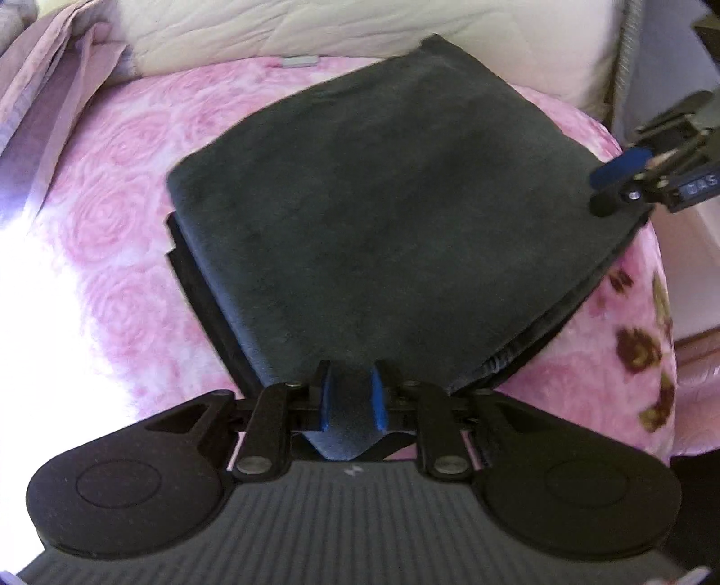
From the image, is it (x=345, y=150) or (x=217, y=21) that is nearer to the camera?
(x=345, y=150)

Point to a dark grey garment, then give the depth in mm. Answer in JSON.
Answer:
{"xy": [387, 216], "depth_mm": 200}

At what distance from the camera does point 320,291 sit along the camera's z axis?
18.2 centimetres

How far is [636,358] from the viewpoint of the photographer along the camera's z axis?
0.207m

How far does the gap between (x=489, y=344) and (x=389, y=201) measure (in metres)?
0.105

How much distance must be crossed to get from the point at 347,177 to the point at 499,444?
185 mm

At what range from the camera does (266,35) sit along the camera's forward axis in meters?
0.355

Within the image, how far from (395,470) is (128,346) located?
0.252 metres

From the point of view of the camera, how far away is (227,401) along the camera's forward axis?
8.8cm

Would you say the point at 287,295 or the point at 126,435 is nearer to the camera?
the point at 126,435

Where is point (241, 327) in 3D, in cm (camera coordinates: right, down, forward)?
(-6.2, 1.9, 17.4)

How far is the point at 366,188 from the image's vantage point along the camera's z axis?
206 mm

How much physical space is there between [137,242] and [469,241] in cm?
28.2

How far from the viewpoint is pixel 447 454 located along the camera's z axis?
0.065 m

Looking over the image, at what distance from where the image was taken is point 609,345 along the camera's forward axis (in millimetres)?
214

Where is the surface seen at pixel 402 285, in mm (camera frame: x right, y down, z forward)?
(26, -4, 182)

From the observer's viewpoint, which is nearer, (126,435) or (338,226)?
(126,435)

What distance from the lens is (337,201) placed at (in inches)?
8.03

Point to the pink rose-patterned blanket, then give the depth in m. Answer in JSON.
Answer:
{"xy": [122, 189], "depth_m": 0.292}
